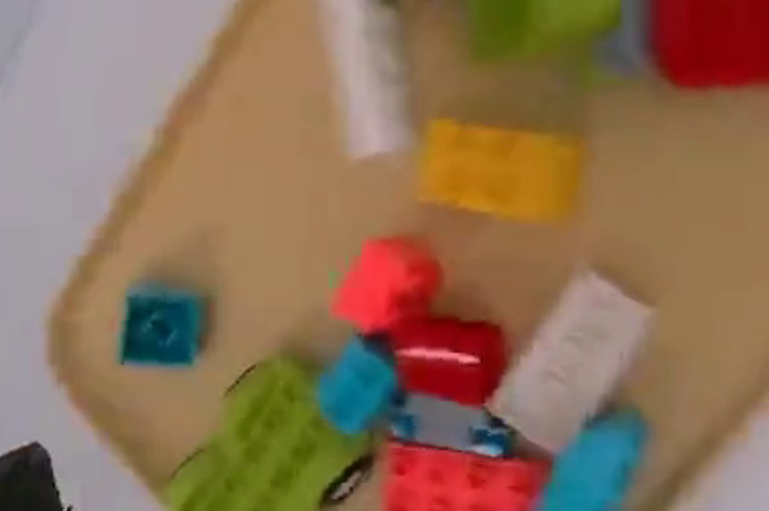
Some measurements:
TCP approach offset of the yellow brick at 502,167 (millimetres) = 196
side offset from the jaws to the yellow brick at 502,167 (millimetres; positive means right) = 21
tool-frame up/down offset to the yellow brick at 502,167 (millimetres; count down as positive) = 45
